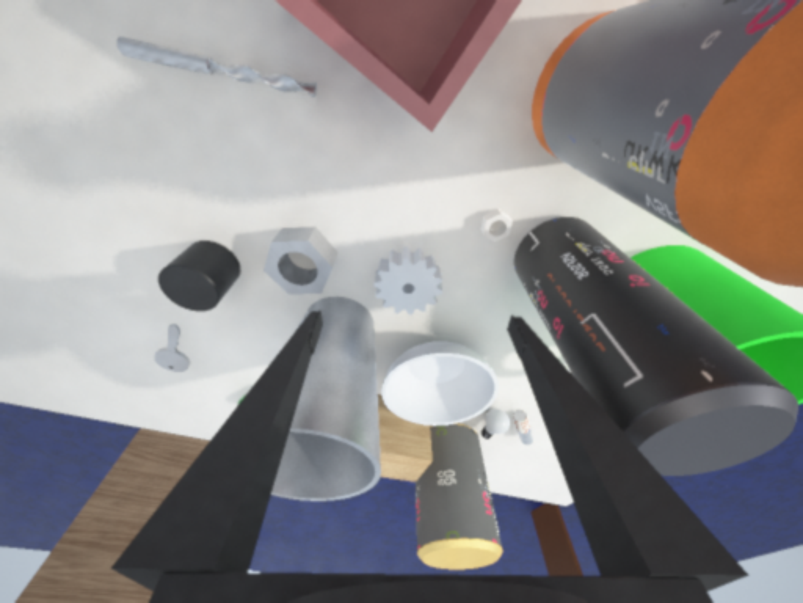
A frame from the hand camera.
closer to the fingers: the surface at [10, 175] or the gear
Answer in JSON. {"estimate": "gear"}
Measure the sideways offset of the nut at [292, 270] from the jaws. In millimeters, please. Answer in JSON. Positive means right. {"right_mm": -81}
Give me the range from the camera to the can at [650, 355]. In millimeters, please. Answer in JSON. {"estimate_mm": 105}
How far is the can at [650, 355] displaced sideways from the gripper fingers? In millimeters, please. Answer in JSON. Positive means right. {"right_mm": 78}
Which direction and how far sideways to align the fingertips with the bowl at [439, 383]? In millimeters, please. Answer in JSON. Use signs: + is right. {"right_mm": 29}
